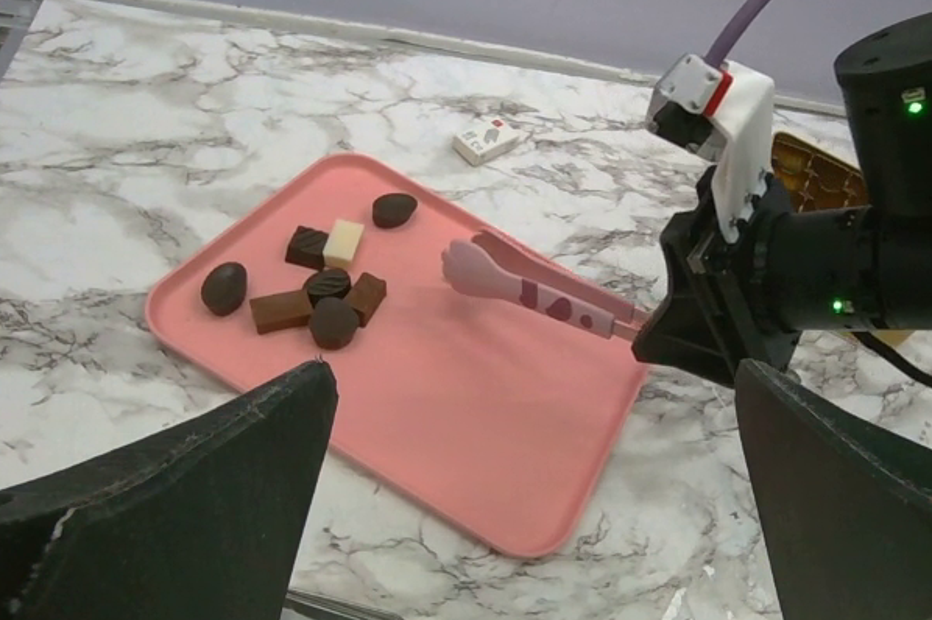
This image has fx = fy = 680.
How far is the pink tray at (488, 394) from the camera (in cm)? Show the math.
True span ≈ 31.0 cm
Edge pixels: (233, 227), (605, 457)
Span in the image = sqrt((605 - 233)^2 + (457 - 227)^2) = 437 px
Depth = focal length * true span / span in the image = 680 * 31.0 / 437 = 48.2 cm
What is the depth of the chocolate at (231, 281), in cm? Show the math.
True span ≈ 3.4 cm
Edge pixels: (207, 306), (245, 268)
Span in the image = sqrt((245 - 207)^2 + (306 - 268)^2) = 54 px
Depth = focal length * true span / span in the image = 680 * 3.4 / 54 = 42.8 cm
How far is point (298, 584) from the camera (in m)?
0.359
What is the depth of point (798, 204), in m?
0.628
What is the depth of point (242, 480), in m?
0.104
